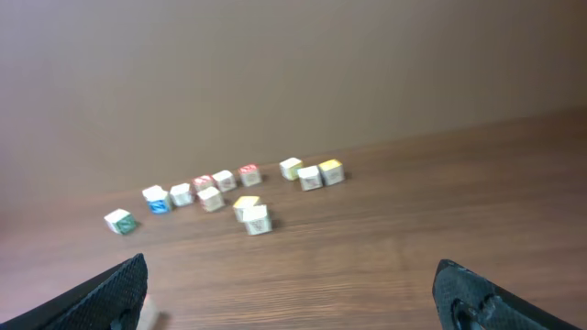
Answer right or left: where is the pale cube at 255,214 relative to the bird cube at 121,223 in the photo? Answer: right
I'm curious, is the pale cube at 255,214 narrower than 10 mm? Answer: no
